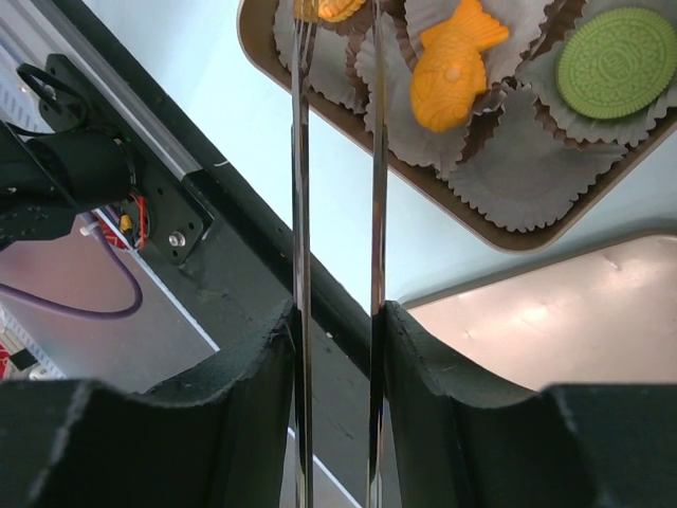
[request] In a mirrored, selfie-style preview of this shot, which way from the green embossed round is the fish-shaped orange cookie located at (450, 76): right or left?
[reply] right
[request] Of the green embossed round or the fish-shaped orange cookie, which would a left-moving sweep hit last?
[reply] the fish-shaped orange cookie
